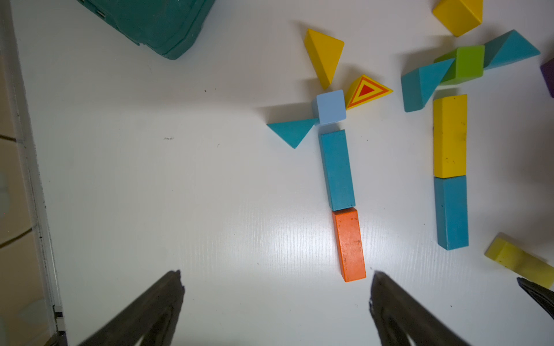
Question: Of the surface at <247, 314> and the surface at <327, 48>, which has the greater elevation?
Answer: The one that's higher is the surface at <327, 48>.

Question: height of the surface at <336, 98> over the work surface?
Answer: Measured up from the work surface, the surface at <336, 98> is at 30 mm.

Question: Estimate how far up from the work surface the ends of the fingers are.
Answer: The tool tip's height over the work surface is 158 mm.

